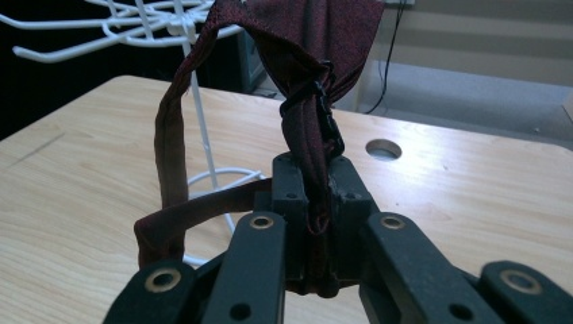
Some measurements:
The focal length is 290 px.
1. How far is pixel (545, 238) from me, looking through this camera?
Seen from the camera, pixel (545, 238) lies at a depth of 298 mm.
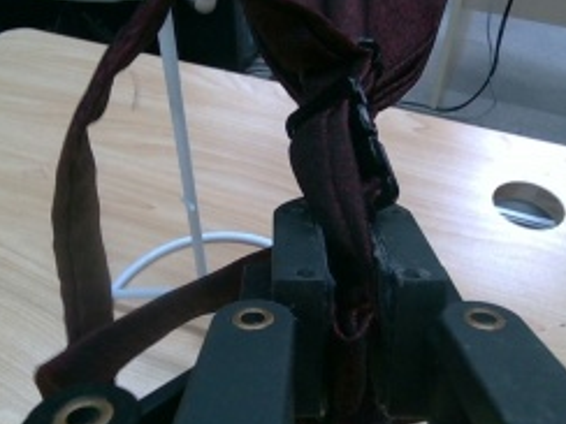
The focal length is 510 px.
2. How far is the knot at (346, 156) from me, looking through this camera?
Seen from the camera, the knot at (346, 156) lies at a depth of 92 mm.
